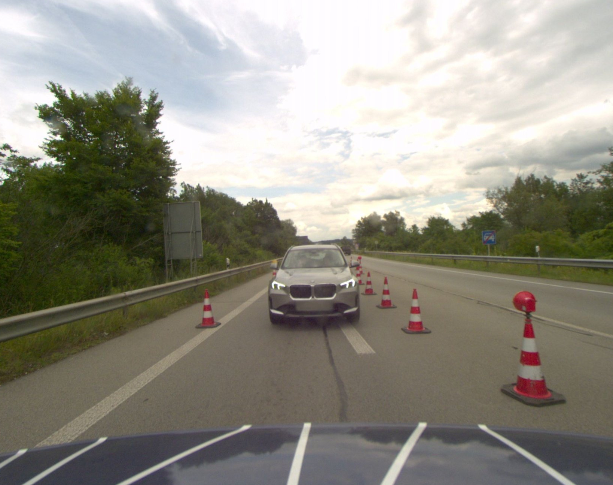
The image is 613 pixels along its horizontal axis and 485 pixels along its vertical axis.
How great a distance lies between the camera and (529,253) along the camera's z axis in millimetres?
20980

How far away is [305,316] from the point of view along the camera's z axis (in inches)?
246

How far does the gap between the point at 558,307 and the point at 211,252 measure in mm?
17356

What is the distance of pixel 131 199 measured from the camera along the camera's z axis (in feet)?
44.2

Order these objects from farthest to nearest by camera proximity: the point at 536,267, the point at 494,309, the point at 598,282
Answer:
the point at 536,267 → the point at 598,282 → the point at 494,309

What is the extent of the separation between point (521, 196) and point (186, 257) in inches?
1697

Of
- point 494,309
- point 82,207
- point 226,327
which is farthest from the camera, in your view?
point 82,207

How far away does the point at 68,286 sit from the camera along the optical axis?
917cm

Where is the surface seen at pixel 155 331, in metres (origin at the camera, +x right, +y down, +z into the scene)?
(-3.25, 1.92, 7.27)

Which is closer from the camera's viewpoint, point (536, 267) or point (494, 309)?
point (494, 309)

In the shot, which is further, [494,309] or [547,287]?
[547,287]

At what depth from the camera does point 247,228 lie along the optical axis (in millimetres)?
46507

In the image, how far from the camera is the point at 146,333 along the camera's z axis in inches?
281

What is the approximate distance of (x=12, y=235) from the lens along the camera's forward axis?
6685 mm

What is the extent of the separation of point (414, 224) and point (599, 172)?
3433 centimetres

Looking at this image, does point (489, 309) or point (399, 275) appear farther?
point (399, 275)

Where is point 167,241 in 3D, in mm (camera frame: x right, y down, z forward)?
(-5960, 2, 14657)

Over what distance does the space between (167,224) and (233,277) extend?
383 centimetres

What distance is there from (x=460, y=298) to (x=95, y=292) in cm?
1083

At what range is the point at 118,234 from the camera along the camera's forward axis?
50.3ft

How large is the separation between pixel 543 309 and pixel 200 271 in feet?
43.7

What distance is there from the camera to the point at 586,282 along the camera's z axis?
11.9 metres

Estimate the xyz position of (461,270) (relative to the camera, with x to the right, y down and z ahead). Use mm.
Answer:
(8938, 1650, 19609)
